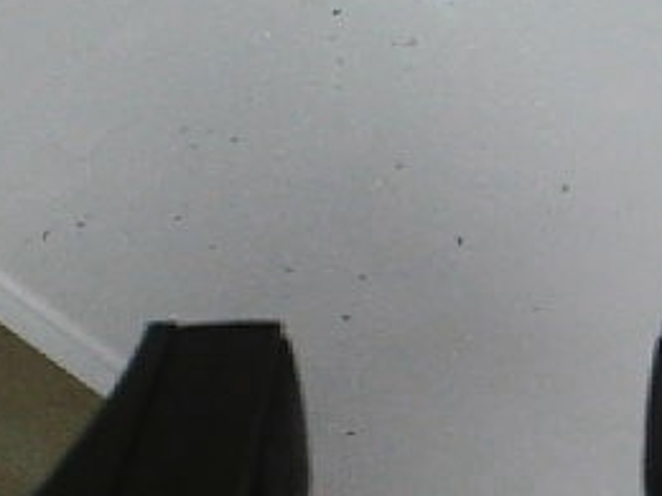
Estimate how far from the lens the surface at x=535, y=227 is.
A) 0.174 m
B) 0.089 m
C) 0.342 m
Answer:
C)
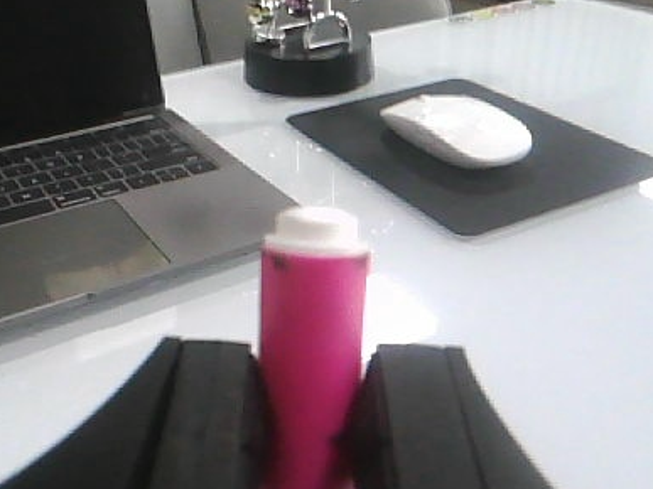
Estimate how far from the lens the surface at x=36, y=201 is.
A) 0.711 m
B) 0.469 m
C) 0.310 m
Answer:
B)
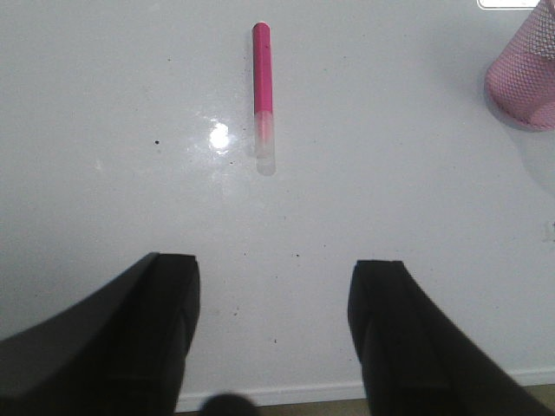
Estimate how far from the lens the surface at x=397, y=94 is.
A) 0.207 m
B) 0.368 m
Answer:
B)
